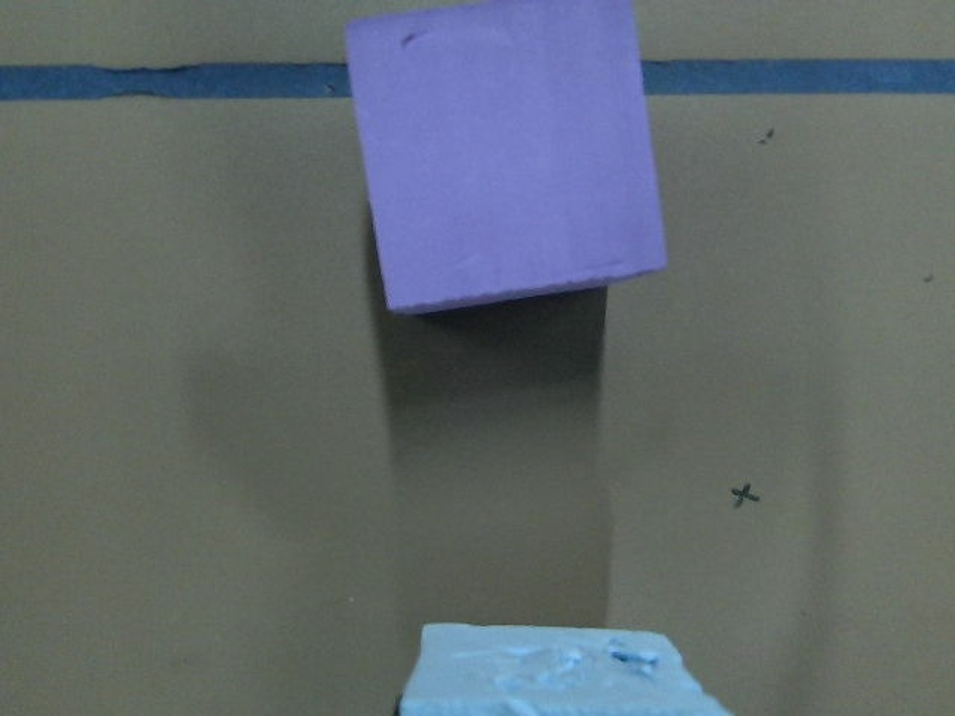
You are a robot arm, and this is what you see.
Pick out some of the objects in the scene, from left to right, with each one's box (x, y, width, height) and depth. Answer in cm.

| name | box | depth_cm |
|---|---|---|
| blue tape strip | [0, 60, 955, 40] | 20.3 |
| purple foam block | [346, 0, 320, 313] | 14.3 |
| light blue block | [400, 624, 330, 92] | 13.6 |

